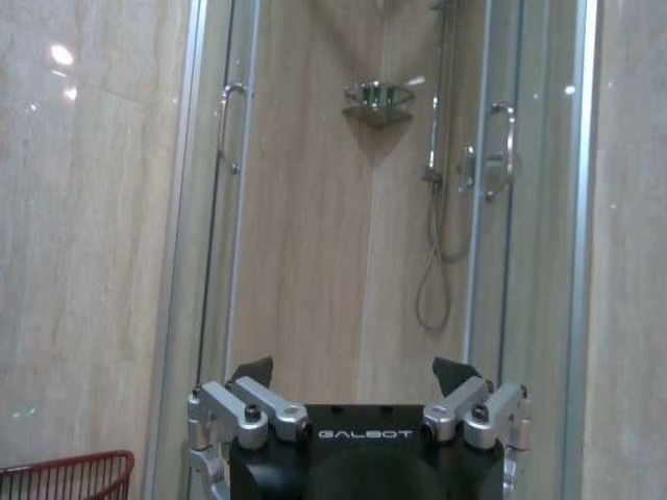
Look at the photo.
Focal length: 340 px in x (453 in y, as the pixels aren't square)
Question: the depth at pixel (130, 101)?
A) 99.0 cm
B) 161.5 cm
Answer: A) 99.0 cm

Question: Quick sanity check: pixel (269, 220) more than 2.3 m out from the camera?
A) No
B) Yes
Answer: A) No

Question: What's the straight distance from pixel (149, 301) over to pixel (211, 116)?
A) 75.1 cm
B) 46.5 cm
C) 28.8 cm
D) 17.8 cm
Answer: B) 46.5 cm

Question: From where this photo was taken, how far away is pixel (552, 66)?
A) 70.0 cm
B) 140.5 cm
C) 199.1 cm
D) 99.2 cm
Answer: D) 99.2 cm

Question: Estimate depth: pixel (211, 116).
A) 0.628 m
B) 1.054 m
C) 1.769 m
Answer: B) 1.054 m

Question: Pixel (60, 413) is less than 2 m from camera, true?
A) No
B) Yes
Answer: B) Yes

